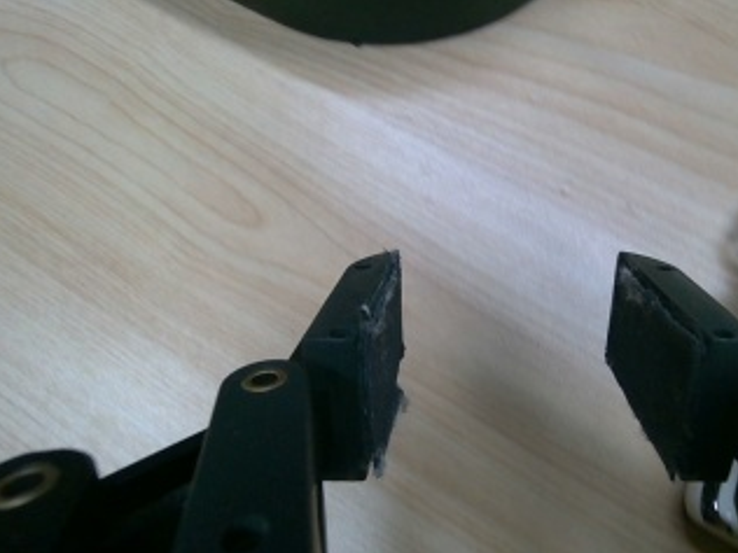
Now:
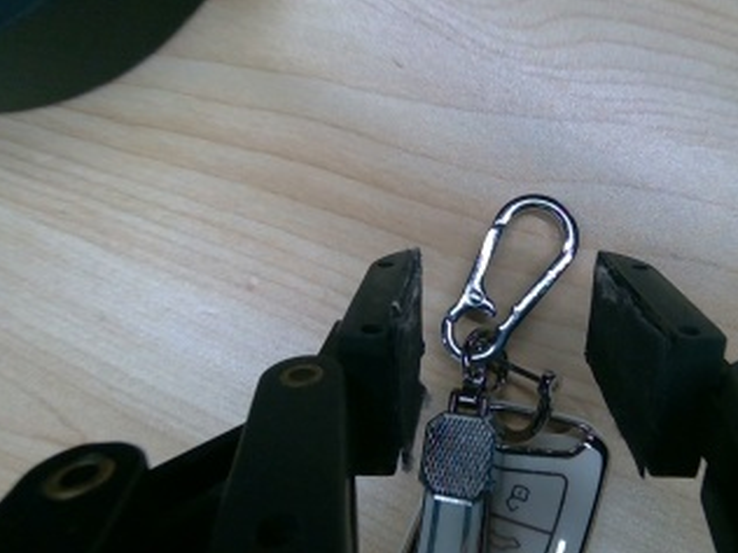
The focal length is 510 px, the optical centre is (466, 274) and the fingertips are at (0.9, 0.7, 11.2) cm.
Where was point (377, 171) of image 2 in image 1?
[671, 121]
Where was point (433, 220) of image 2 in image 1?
[716, 160]
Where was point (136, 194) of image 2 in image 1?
[473, 113]
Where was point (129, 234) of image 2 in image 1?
[463, 140]
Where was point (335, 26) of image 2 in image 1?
[636, 22]
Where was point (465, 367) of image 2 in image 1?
out of view
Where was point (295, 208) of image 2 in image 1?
[604, 139]
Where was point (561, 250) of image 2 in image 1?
out of view
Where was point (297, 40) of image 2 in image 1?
[608, 27]
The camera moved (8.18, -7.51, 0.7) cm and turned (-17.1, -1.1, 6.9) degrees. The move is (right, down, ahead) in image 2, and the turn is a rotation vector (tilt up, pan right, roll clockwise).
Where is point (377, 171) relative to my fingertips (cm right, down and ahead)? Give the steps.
Match in image 1: (671, 121)
Lens distortion: small
With the camera's turn undone = (671, 121) rotated by (17.1, 1.1, -6.9) degrees = (683, -100)
Parallax in x = 683 − 377 = 306 px
Pixels from centre = 683 − 466 = 217 px
Depth = (focal length × move right − pixels from centre × move ahead) ÷ parallax = (510 × 8.18 − 217 × 0.7) ÷ 306 = (4171.8 − 151.9) ÷ 306 = 4019.9 ÷ 306 = 13.1 cm
Right of the camera = (x − centre x) × depth ÷ focal length = (377 − 466) × 13.1 ÷ 510 = -2.3 cm
Down from the camera = (y − centre y) × depth ÷ focal length = (171 − 274) × 13.1 ÷ 510 = -2.6 cm
Offset = (right, down, depth) − fingertips = (-2.3, -2.6, 13.1) − (0.9, 0.7, 11.2) = (-3.2, -3.3, 1.9) cm
Between the fingers? no
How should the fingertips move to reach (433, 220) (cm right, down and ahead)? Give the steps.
Match in image 1: (716, 160)
Lens distortion: small
With the camera's turn undone = (716, 160) rotated by (17.1, 1.1, -6.9) degrees = (735, -55)
Parallax in x = 735 − 433 = 302 px
Pixels from centre = 735 − 466 = 269 px
Depth = (focal length × move right − pixels from centre × move ahead) ÷ parallax = (510 × 8.18 − 269 × 0.7) ÷ 302 = (4171.8 − 188.3) ÷ 302 = 3983.5 ÷ 302 = 13.2 cm
Right of the camera = (x − centre x) × depth ÷ focal length = (433 − 466) × 13.2 ÷ 510 = -0.9 cm
Down from the camera = (y − centre y) × depth ÷ focal length = (220 − 274) × 13.2 ÷ 510 = -1.4 cm
Offset = (right, down, depth) − fingertips = (-0.9, -1.4, 13.2) − (0.9, 0.7, 11.2) = (-1.8, -2.1, 2.0) cm
Between the fingers? no
